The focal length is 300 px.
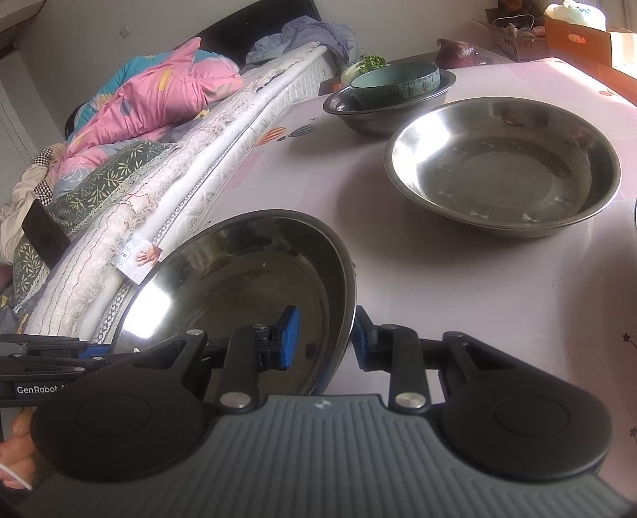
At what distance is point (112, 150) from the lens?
2.216 feet

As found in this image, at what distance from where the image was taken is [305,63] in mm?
990

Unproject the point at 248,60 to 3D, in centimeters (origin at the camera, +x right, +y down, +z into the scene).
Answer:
(-36.7, -90.9, 125.1)

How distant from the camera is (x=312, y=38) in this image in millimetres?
1234

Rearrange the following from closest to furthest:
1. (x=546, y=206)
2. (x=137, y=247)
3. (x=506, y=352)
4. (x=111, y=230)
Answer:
(x=506, y=352)
(x=546, y=206)
(x=111, y=230)
(x=137, y=247)

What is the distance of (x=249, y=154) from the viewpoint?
448 mm

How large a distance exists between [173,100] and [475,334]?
2.895 ft

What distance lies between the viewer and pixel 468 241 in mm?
183

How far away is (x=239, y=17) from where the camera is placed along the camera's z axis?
1457mm

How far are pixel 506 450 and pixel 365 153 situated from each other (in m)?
0.308

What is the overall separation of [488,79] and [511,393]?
1.584 ft

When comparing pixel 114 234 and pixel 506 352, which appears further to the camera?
pixel 114 234

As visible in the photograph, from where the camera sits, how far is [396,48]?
150.4 centimetres

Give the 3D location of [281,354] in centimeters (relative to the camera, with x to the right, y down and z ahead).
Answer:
(-1.4, 3.6, 9.3)

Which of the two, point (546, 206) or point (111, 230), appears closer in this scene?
point (546, 206)

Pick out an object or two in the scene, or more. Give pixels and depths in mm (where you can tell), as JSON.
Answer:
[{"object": "steel bowl", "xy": [384, 112], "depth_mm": 278}, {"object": "teal bowl", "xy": [396, 82]}]

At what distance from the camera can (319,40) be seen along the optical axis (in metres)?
1.238

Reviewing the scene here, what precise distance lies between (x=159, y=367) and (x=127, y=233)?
334 millimetres
